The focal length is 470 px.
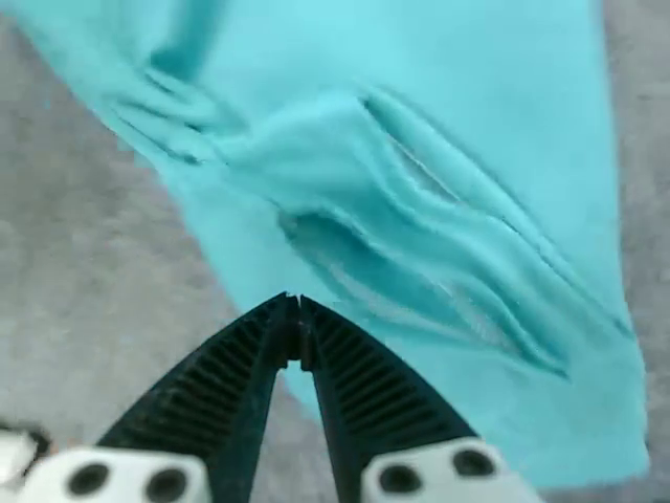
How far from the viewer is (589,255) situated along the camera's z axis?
0.133 m

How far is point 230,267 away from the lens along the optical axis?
157 mm

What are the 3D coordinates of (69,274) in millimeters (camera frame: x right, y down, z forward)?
(-98, 11, 180)

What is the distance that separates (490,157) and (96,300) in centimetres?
15.2

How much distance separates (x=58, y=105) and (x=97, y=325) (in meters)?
0.089

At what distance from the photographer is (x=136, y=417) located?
0.286ft

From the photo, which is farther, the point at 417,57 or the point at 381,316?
the point at 381,316

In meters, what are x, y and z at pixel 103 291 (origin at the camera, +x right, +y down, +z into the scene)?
(-0.087, 0.018, 0.183)

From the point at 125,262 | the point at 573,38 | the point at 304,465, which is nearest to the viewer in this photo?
the point at 573,38

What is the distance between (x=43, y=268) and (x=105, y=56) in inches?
3.63

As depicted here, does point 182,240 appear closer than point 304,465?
Yes

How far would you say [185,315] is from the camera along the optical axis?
184 mm

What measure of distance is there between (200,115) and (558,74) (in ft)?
0.311

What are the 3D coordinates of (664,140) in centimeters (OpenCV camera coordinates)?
(9.1, -2.8, 12.9)

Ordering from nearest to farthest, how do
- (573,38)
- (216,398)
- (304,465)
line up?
(216,398)
(573,38)
(304,465)

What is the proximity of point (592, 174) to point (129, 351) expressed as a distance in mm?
180

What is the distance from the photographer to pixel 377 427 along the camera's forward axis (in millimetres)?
88

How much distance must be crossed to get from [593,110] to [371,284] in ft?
0.255

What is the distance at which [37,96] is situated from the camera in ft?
0.474

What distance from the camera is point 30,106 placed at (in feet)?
0.480

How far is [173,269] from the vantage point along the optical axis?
0.173m

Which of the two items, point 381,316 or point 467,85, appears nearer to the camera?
point 467,85

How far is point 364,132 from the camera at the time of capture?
126 millimetres
